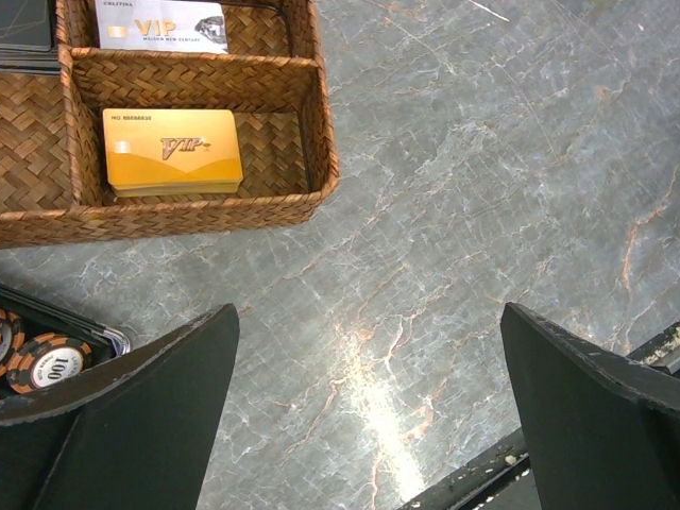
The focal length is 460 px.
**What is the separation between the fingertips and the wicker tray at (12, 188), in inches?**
11.3 inches.

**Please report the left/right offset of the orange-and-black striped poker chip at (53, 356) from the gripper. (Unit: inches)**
Left: 7.4 inches.

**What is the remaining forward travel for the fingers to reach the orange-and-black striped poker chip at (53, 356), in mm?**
47 millimetres.

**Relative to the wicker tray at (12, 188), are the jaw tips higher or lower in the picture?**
Lower.

